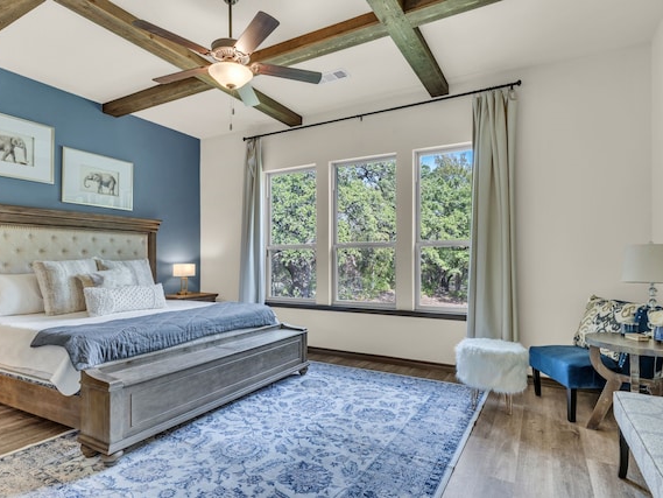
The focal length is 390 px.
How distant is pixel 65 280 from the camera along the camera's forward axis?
349cm

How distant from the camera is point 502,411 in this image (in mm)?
2879

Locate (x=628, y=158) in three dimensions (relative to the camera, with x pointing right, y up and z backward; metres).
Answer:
(2.44, 0.75, -3.16)

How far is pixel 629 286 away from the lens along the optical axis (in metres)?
3.15

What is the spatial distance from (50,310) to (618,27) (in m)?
5.09

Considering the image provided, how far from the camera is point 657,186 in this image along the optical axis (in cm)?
294

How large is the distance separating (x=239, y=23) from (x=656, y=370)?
147 inches

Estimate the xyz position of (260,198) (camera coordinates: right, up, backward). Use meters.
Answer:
(-0.92, 0.65, -5.04)

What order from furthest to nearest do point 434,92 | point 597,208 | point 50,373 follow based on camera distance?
point 434,92, point 597,208, point 50,373

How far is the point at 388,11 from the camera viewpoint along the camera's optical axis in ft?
8.42

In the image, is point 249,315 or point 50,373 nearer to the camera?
point 50,373

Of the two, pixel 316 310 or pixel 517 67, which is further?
pixel 316 310

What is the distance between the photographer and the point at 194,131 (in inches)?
209

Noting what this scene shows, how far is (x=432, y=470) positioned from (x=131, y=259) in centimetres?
401

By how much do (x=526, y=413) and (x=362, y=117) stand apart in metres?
3.30

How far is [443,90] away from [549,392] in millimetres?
2928

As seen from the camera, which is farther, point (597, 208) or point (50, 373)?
point (597, 208)

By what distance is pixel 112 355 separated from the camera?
2449 mm

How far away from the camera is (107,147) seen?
448cm

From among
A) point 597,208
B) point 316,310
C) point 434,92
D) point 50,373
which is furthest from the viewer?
point 316,310

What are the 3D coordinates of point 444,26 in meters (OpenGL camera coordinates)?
(0.86, 1.69, -2.94)

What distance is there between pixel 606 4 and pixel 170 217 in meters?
4.94

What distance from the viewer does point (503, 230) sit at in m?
3.50
